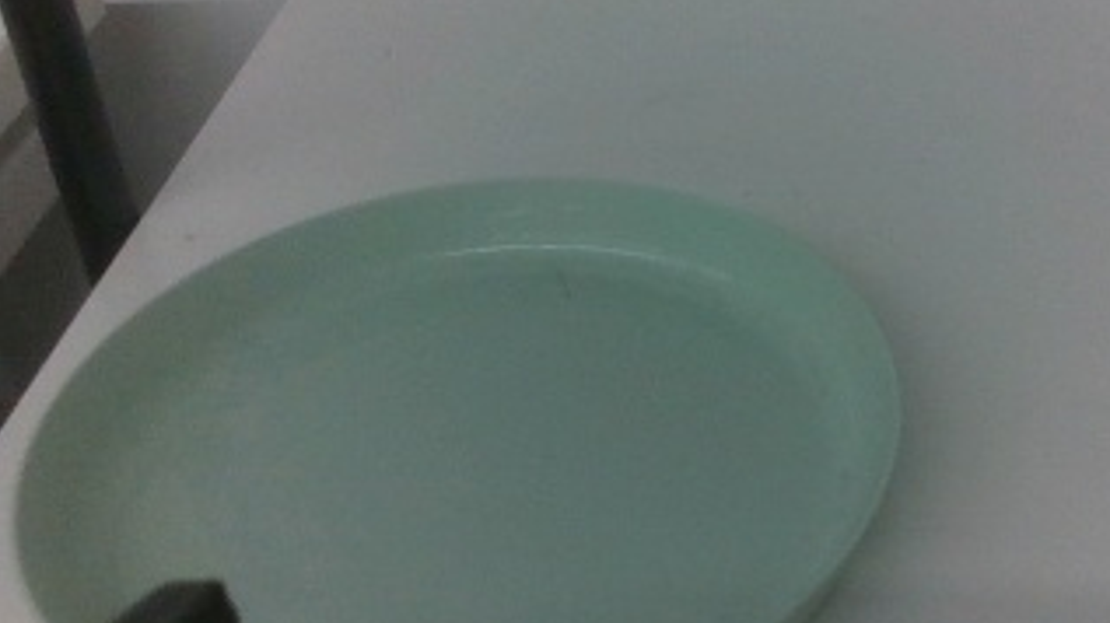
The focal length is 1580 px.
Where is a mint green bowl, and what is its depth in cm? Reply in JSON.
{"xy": [498, 421], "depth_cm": 36.6}
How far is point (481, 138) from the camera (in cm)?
49.0
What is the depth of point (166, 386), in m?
0.38
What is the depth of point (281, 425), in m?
0.37
